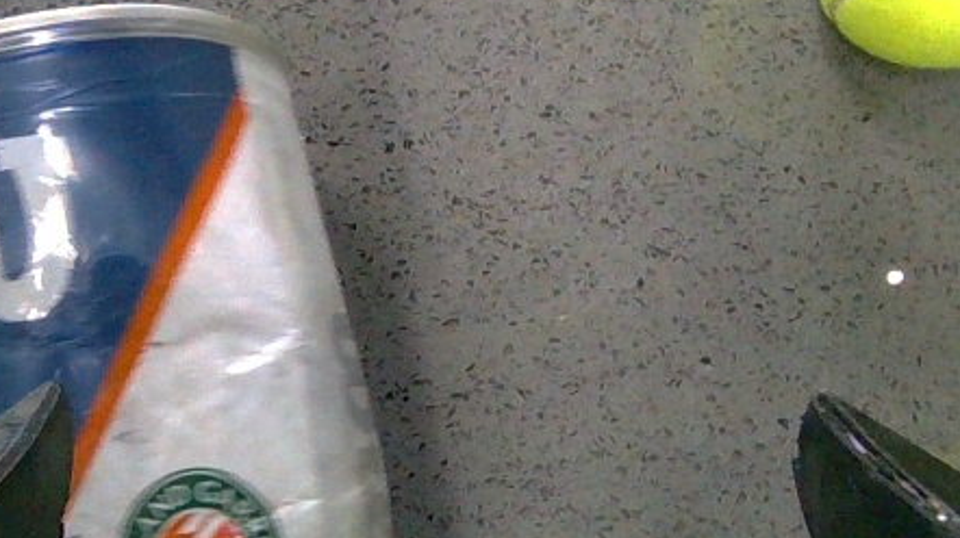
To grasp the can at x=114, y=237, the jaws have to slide left.
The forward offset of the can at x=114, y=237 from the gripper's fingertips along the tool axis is 4.5 centimetres.
